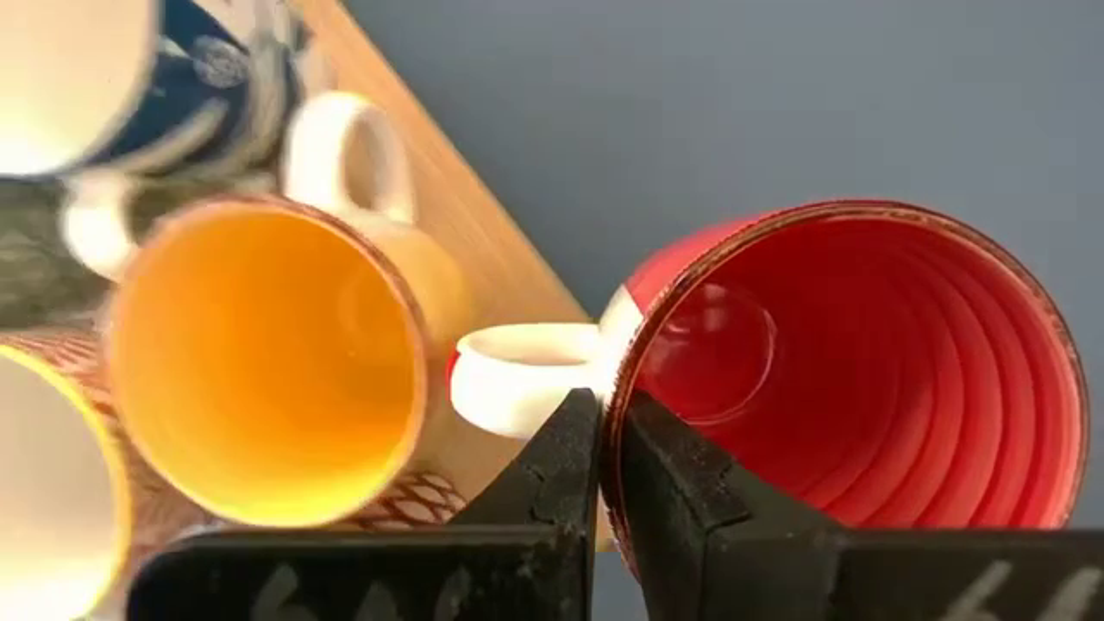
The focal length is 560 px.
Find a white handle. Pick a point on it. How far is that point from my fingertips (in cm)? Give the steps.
Where the fingertips would meet: at (608, 413), depth ≈ 11.0 cm
White handle: at (97, 238), depth ≈ 14.4 cm
Ahead = object depth − fingertip depth = 14.4 − 11.0 = 3.4 cm
Right of the fingertips ≈ -13.0 cm
Down from the fingertips ≈ -3.9 cm
Straight-line distance = √(ahead² + right² + down²) = √(3.4² + (-13.0)² + (-3.9)²) = 14.0 cm
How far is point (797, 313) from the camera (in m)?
0.150
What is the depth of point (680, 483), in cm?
6.8
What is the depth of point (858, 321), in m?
0.136
